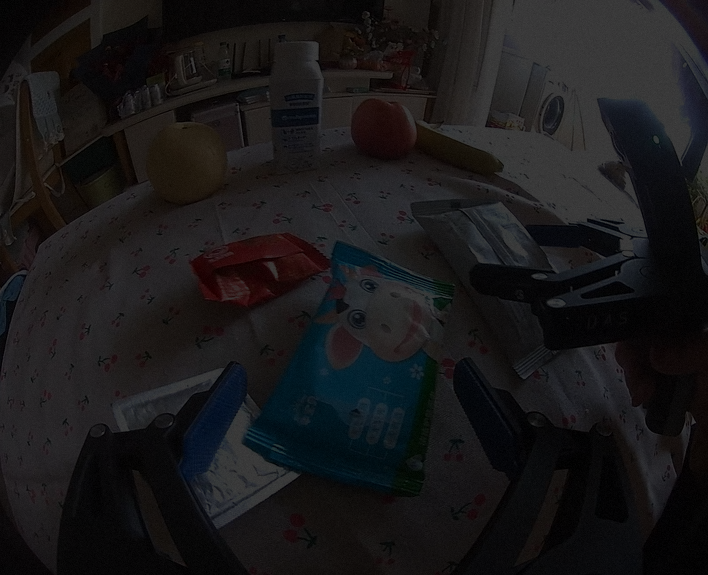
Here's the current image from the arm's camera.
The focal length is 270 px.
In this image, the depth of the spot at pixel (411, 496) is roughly 8.6 centimeters.
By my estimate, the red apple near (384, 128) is 25.0 centimeters from the camera.
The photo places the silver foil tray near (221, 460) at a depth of 8.8 centimeters.
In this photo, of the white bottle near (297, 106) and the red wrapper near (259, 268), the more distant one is the white bottle.
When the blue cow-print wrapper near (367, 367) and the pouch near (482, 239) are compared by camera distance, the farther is the pouch.
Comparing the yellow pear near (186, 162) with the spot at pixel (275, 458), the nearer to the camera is the spot at pixel (275, 458).
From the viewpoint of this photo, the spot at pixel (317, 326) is 12.1 centimeters away.
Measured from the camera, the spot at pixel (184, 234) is 18.9 centimeters away.
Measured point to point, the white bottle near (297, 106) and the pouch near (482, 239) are 19.3 centimeters apart.
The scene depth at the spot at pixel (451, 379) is 12.9 centimeters.
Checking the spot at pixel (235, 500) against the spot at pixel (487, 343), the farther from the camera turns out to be the spot at pixel (487, 343).
